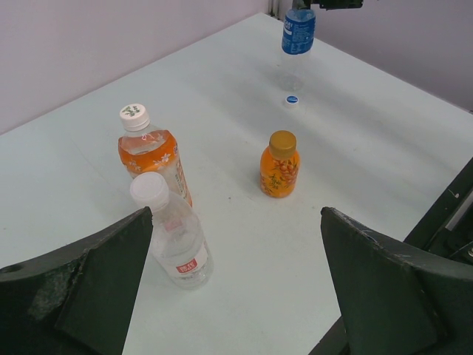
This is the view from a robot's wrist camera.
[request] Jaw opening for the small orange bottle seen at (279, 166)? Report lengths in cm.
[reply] 6.1 centimetres
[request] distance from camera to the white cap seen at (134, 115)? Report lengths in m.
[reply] 0.313 metres
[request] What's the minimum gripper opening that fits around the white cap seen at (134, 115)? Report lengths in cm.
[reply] 2.7 centimetres
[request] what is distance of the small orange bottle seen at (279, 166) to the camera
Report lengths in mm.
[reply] 439 millimetres
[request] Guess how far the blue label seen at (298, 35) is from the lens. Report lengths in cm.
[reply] 56.2 centimetres
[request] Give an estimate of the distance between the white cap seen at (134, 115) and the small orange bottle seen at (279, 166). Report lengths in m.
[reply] 0.222 metres
